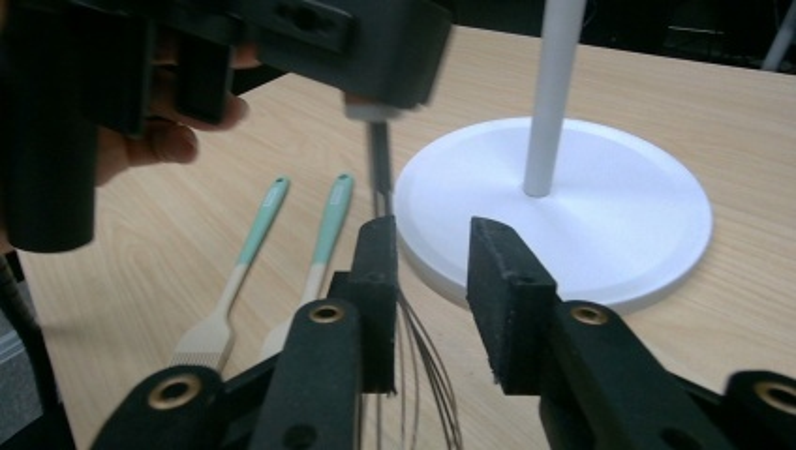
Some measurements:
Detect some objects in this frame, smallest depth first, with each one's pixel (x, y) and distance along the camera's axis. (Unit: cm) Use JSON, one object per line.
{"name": "teal handled brush", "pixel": [209, 342], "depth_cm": 23.6}
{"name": "white round stand", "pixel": [622, 222], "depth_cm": 25.7}
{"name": "teal handled brush", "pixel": [336, 207], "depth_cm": 31.0}

